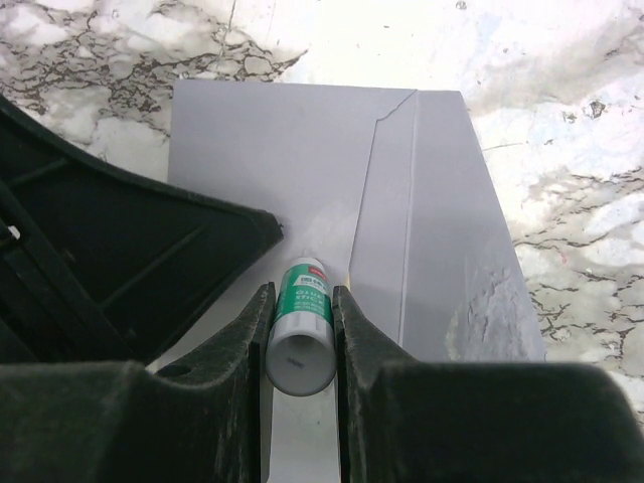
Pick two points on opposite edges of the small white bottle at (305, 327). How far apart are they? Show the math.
True size: about 1.7 cm
Edge pixels: (273, 327), (332, 327)
Size in pixels = 332 - 273 = 59 px
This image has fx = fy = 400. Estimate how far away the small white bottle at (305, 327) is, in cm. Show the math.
Distance = focal length * true size / size in pixels = 400 * 1.7 / 59 = 11.5 cm
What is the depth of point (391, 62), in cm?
17.6
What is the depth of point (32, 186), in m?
0.11
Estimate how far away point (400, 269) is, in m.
0.18
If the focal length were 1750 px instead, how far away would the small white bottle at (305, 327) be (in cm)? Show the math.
Distance = focal length * true size / size in pixels = 1750 * 1.7 / 59 = 50.4 cm
